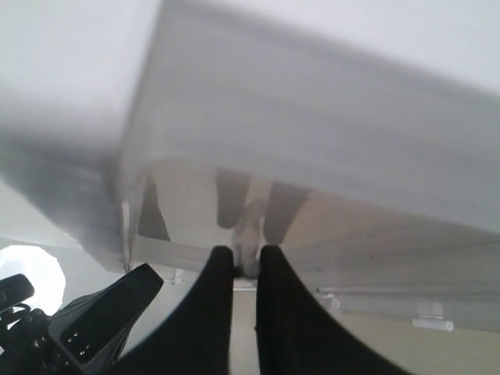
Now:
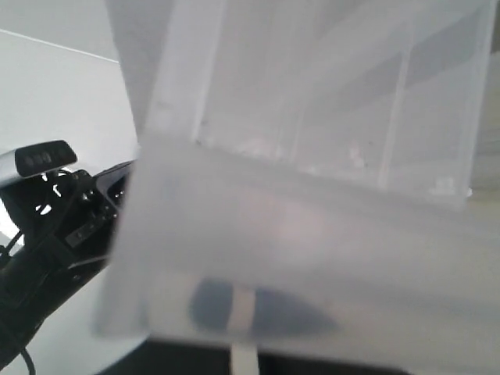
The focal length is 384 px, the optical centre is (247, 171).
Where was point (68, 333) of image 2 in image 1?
out of view
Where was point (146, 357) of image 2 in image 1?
on the gripper
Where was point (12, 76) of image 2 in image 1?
out of view
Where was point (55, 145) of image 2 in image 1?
[15, 283]
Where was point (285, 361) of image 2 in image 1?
on the gripper
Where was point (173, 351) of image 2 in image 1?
on the gripper
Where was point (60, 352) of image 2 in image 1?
out of view
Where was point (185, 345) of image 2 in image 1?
on the gripper
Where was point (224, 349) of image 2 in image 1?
on the gripper
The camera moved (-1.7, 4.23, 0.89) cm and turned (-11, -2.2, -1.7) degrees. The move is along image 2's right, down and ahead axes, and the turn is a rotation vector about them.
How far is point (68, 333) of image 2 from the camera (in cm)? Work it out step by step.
In image 1: out of view, so can't triangulate
Estimated depth ≈ 70.8 cm
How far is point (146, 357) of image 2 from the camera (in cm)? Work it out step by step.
In image 1: it moves with the camera, so can't triangulate
Estimated depth ≈ 6.4 cm
